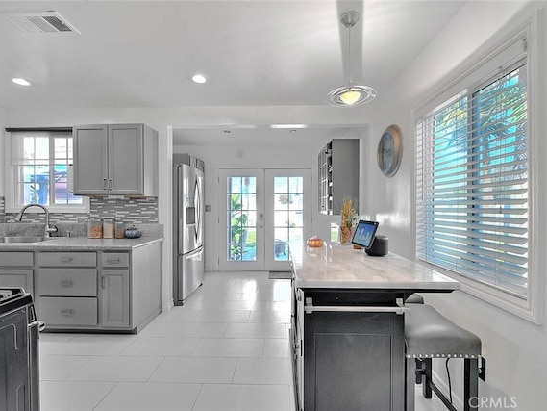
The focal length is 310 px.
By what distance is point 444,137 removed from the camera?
2117 millimetres

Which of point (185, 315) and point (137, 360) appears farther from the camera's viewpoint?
point (185, 315)

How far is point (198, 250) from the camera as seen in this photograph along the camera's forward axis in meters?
4.72

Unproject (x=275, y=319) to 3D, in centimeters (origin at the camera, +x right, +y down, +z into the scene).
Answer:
(2, 129, 351)

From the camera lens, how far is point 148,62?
8.45 feet

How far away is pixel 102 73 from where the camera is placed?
278cm

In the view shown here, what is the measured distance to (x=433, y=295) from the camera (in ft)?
7.61

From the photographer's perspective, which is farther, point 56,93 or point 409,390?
point 56,93

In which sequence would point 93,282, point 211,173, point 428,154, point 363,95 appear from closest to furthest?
point 363,95
point 428,154
point 93,282
point 211,173

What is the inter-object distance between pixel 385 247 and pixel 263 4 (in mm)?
1757

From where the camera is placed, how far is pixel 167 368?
7.99ft

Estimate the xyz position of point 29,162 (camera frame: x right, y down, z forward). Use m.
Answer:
(-3.04, -0.54, 3.84)

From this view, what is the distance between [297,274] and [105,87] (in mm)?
2814

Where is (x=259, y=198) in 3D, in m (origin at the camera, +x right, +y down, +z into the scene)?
(-0.28, -0.13, 5.95)

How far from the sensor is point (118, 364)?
251 centimetres

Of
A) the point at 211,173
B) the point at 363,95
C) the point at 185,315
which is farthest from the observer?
the point at 211,173

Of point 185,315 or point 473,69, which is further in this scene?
point 185,315

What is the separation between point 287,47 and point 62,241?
302 cm

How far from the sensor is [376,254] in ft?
7.23

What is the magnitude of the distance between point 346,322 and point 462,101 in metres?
1.53

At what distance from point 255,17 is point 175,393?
2534 millimetres

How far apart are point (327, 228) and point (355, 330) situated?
13.9ft

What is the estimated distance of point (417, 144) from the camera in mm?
2514
